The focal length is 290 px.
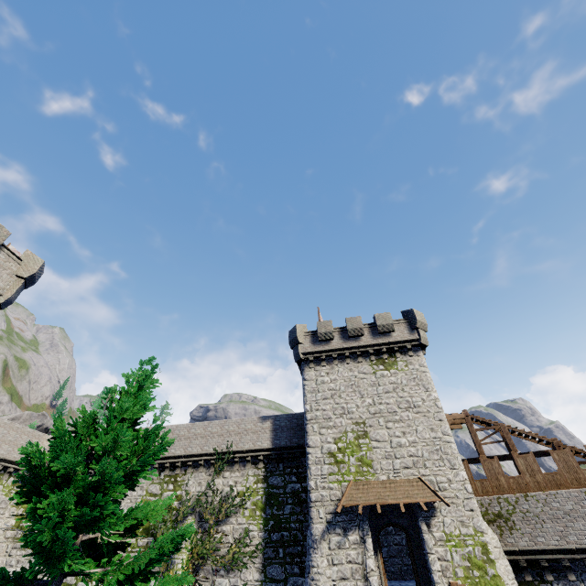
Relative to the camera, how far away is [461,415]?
22.8m

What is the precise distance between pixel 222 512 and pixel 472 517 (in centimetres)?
1624

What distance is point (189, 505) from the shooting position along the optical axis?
21891mm

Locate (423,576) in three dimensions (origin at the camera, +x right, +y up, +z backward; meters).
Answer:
(7.10, -15.43, -15.95)

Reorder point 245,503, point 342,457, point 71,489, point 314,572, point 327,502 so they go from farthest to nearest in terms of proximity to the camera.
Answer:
point 245,503
point 342,457
point 327,502
point 314,572
point 71,489

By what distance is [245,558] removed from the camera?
1962 centimetres

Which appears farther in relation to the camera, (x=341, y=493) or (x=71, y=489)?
(x=341, y=493)

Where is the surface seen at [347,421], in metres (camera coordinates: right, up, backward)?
(3.93, -9.28, -21.14)

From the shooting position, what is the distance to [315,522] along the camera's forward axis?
17.8 m

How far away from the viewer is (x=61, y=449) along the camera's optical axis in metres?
4.93

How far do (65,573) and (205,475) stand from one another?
21.0 meters

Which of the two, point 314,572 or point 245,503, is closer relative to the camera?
point 314,572

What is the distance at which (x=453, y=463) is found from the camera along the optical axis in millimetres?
18297

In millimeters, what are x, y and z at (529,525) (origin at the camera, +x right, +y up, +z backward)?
(13758, -13492, -17031)

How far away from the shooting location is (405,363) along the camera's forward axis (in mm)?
23141

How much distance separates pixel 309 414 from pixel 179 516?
39.8 ft

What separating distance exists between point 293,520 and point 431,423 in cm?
1174

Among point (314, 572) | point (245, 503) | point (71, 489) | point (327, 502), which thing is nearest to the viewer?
point (71, 489)

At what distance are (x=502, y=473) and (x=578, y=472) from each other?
13.1 feet

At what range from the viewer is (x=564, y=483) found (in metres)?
17.8

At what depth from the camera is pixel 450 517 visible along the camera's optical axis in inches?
657

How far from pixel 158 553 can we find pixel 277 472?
64.2 feet

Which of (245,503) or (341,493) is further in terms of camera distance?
(245,503)
